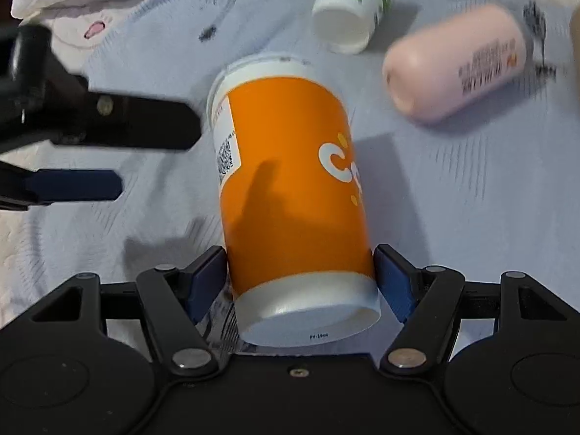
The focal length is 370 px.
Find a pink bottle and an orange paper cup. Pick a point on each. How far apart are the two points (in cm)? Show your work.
Pink bottle: at (454, 63), depth ~ 20.6 cm
Orange paper cup: at (292, 184), depth ~ 12.7 cm
Gap across the image ~ 12.3 cm
Depth gap = 20.6 - 12.7 = 7.9 cm
Distance = sqrt(gap across the image**2 + depth gap**2) = sqrt(12.3**2 + 7.9**2) = 14.6 cm
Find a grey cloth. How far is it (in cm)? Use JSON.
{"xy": [468, 213], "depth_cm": 20.8}
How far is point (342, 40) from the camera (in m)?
0.289
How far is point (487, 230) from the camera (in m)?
0.200
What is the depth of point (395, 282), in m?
0.109
